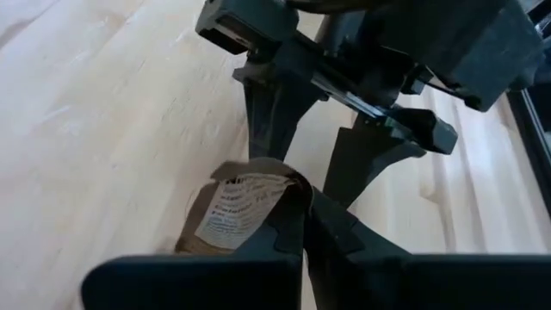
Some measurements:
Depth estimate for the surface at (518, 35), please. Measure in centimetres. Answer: roughly 10.4 cm
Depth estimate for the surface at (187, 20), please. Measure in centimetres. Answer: roughly 25.0 cm
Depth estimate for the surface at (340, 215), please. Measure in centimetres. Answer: roughly 8.0 cm
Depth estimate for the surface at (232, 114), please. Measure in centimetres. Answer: roughly 22.7 cm
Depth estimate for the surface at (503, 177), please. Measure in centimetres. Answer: roughly 36.1 cm
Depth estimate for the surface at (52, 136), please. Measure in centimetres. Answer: roughly 16.7 cm
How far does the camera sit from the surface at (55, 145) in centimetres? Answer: roughly 16.5 cm
